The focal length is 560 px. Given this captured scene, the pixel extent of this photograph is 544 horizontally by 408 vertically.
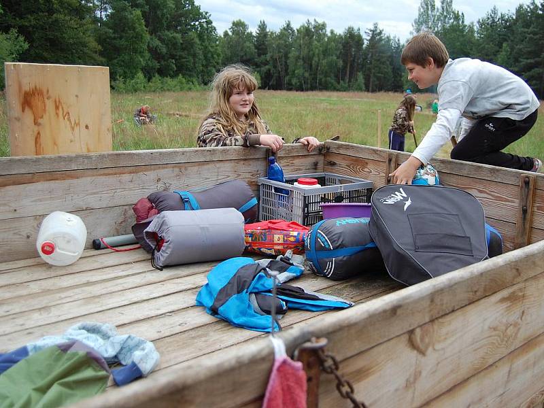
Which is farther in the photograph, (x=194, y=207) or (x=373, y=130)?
(x=373, y=130)

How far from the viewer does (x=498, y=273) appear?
1.74m

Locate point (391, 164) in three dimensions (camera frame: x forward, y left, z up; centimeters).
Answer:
(392, -84, 28)

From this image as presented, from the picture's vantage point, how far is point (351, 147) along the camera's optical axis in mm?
4285

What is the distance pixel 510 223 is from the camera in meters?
3.28

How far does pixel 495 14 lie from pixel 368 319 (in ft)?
290

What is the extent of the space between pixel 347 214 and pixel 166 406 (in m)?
2.66

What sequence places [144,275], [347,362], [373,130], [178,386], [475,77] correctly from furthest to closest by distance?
[373,130]
[475,77]
[144,275]
[347,362]
[178,386]

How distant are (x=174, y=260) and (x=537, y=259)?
6.09 feet

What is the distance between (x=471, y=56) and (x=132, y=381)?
76.2m

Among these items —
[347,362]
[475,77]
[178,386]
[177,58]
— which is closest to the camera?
[178,386]

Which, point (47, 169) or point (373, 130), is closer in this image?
point (47, 169)

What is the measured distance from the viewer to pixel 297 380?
1.16m

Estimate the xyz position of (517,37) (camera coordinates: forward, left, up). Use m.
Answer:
(58.47, -25.75, 17.41)

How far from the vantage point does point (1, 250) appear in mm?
3014

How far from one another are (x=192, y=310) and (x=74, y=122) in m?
1.58

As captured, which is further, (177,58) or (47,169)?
(177,58)

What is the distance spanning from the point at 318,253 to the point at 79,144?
1630 millimetres

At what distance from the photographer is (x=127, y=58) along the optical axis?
4784 cm

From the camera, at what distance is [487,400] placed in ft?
6.16

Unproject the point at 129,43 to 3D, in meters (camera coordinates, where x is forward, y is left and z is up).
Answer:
(48.41, 12.35, 13.95)

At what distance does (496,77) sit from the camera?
146 inches

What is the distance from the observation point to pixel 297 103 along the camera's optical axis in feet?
93.4
